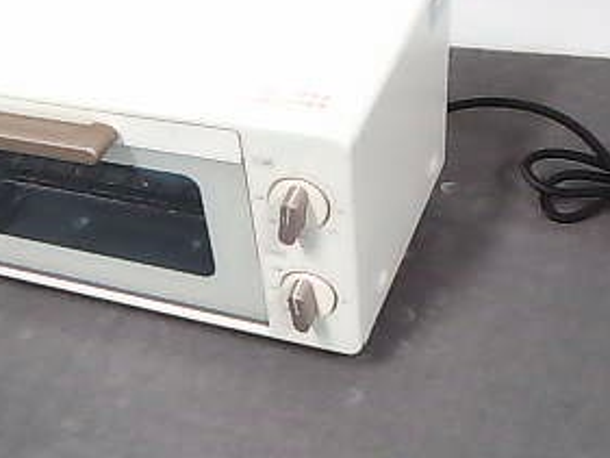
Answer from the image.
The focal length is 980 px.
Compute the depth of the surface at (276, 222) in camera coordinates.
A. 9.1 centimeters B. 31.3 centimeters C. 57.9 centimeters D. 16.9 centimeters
C
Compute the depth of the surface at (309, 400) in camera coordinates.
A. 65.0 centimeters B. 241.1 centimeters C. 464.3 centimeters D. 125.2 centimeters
A
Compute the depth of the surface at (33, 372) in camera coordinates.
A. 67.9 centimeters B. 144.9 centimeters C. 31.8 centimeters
A
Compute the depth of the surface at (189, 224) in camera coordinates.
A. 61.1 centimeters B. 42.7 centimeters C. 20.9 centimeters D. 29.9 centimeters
A
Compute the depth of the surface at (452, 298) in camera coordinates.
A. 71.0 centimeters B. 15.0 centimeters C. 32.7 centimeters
A
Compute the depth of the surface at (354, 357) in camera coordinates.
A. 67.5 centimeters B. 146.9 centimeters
A
